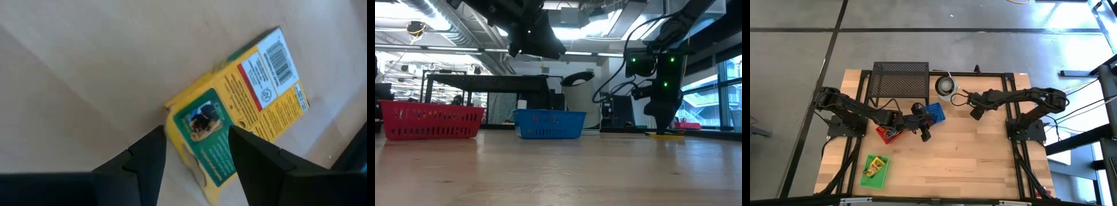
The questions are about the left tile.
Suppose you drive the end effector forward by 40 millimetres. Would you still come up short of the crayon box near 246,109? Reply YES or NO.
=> NO
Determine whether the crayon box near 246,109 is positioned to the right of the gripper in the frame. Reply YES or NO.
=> YES
